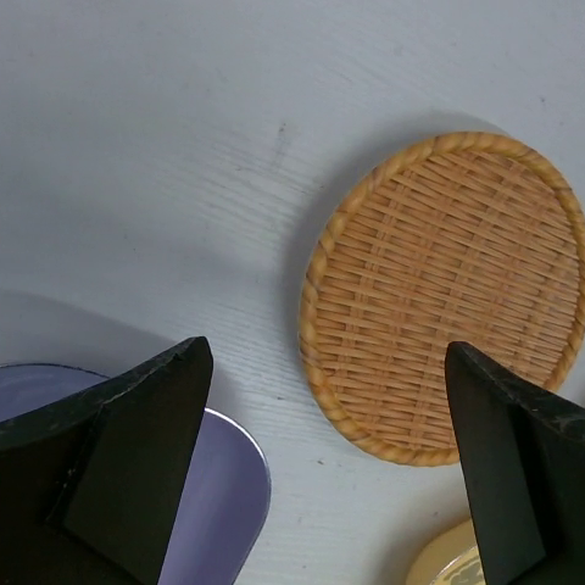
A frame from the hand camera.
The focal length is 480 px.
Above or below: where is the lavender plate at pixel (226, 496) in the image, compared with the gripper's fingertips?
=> below
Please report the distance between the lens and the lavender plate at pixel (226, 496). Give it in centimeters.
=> roughly 23.6cm
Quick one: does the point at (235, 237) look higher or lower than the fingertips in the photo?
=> higher
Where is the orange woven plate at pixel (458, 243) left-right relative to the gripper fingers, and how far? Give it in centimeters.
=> right: 6.5cm
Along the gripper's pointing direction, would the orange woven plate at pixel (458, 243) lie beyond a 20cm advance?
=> no
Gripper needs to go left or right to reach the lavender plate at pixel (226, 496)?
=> left
